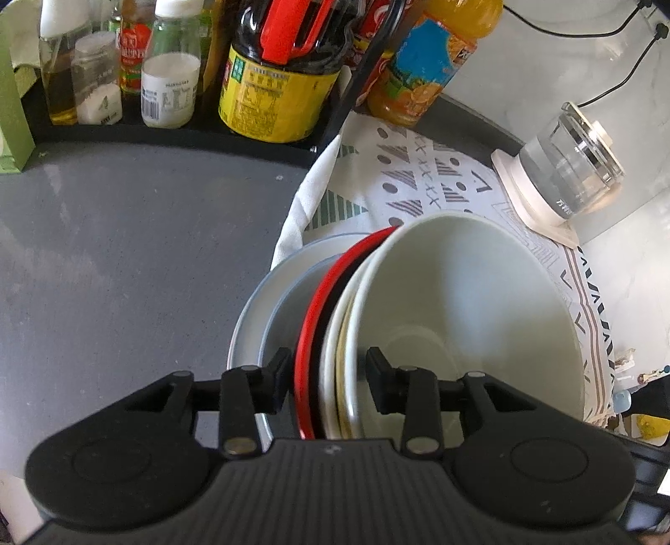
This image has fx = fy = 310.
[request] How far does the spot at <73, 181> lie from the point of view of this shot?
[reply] roughly 20.1 centimetres
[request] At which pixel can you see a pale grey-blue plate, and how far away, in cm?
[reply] <255, 318>, 17.0 centimetres
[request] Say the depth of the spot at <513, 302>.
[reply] roughly 16.2 centimetres
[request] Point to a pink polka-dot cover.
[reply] not in the image
